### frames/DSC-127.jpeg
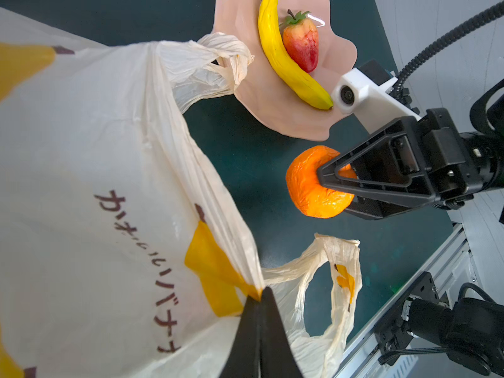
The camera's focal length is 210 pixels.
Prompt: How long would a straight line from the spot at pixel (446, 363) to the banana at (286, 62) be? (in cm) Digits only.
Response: 66.3

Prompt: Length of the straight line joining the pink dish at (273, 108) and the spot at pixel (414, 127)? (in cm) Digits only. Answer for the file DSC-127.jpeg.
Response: 20.4

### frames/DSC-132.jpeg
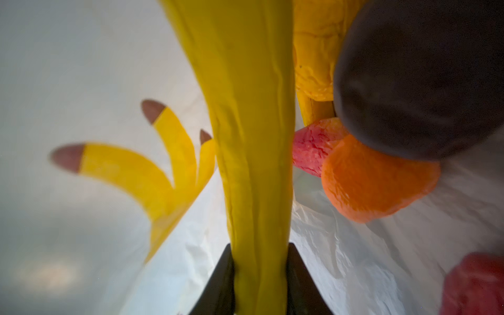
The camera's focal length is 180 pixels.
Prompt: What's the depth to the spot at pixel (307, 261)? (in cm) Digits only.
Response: 20.4

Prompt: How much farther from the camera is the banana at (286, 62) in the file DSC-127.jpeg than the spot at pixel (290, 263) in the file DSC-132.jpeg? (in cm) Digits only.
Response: 24.6

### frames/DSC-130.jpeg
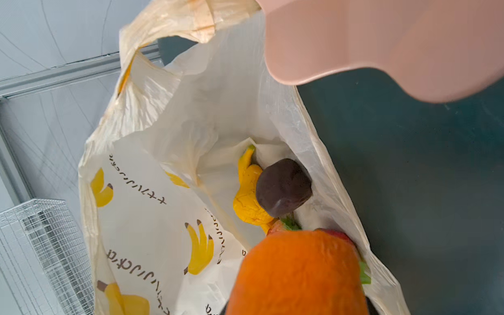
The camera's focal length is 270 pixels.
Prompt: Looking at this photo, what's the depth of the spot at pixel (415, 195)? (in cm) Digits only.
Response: 17.6

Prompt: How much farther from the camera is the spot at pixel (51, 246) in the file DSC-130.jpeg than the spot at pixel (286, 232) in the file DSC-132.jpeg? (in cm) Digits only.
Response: 61.7

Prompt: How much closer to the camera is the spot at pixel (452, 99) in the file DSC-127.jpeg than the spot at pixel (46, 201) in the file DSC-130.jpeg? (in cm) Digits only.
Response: 22.5

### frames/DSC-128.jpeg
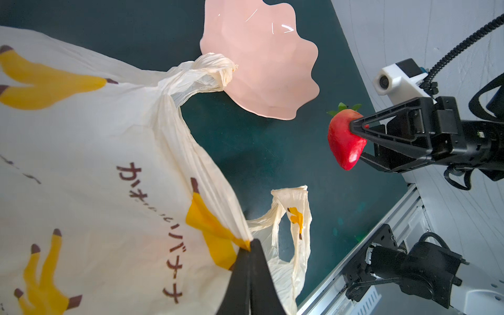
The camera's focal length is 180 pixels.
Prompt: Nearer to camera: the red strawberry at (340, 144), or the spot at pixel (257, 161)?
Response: red strawberry at (340, 144)

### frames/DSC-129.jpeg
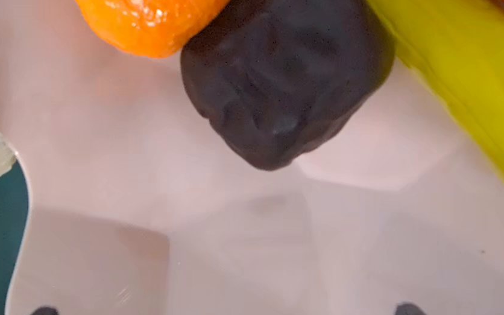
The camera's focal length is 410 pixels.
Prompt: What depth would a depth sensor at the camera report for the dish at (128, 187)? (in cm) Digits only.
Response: 15.0

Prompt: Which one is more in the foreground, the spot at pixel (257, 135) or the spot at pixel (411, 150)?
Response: spot at pixel (257, 135)

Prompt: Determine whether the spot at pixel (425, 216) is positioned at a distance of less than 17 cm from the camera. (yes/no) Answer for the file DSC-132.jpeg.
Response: yes

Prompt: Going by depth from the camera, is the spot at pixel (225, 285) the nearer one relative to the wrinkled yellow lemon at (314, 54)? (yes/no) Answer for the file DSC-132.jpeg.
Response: yes

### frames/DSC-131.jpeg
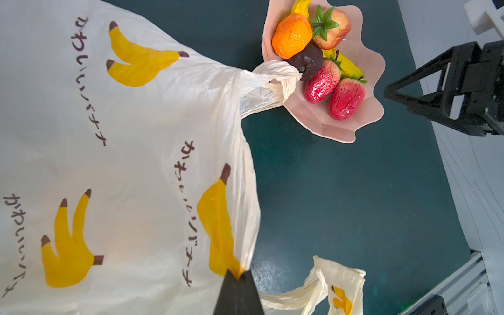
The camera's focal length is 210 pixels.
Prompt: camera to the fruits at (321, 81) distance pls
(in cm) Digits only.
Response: 37.3

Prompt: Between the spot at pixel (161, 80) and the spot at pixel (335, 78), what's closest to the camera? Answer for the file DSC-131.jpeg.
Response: spot at pixel (161, 80)

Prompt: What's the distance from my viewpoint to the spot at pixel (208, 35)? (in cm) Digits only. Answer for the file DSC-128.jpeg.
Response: 29.2

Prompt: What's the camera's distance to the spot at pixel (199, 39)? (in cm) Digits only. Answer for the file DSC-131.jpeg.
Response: 33.5

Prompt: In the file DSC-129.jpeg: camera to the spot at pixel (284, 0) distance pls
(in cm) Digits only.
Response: 10.6

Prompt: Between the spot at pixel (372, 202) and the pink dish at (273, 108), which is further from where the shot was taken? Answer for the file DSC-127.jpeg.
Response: pink dish at (273, 108)

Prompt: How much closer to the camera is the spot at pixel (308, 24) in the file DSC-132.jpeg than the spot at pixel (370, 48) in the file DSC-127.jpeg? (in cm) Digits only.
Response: 38.1

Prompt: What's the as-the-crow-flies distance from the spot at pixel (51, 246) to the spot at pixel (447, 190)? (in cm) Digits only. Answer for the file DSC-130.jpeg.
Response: 79.7

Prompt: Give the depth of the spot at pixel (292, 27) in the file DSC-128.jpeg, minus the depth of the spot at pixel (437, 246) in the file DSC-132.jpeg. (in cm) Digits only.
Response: 26.5

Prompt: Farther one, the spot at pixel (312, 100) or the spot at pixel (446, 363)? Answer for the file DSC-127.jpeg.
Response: spot at pixel (446, 363)

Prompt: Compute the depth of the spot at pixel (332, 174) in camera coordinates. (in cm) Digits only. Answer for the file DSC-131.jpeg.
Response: 40.9

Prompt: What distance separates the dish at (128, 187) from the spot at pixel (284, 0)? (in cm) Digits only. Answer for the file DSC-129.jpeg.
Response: 8.6

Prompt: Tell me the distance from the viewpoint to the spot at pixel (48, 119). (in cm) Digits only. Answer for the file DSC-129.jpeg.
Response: 13.5

